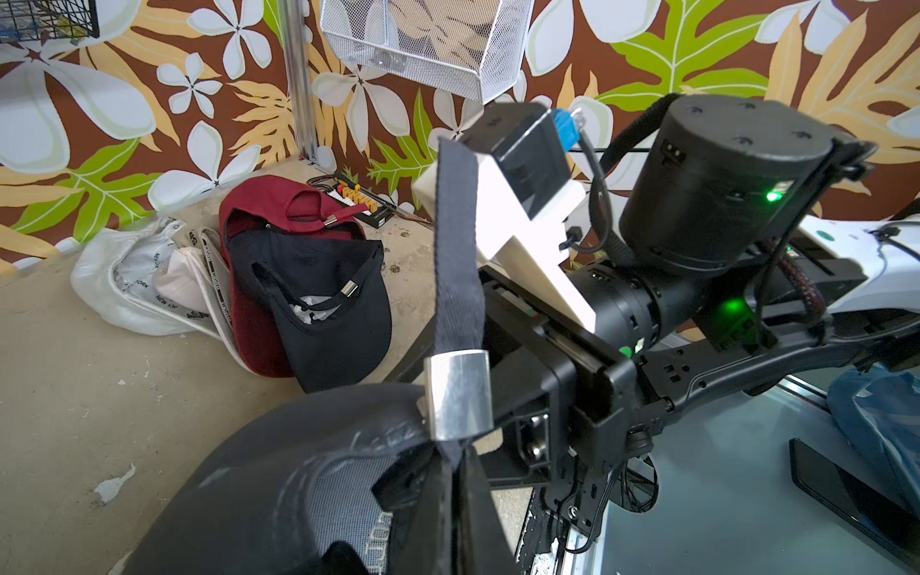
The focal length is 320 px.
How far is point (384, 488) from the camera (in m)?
0.12
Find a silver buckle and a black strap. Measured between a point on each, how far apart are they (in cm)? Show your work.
Silver buckle: pixel (458, 393), depth ≈ 8.6 cm
Black strap: pixel (456, 249), depth ≈ 8.8 cm
Gap in the image plane ≈ 3.6 cm
Depth gap = 8.8 − 8.6 = 0.2 cm
Distance = √(gap in the image plane² + depth gap²) = √(3.6² + 0.2²) = 3.6 cm
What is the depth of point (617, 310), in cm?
16.0
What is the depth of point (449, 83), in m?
0.43
